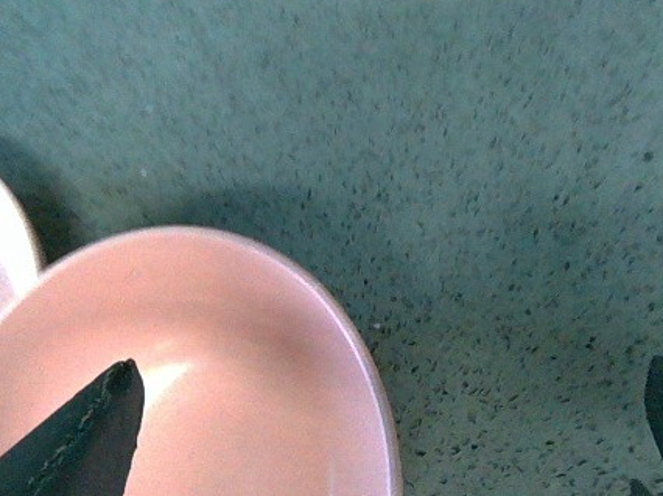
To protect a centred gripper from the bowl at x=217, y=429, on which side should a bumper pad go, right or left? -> Left.
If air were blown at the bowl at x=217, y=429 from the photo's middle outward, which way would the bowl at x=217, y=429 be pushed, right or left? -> Left.
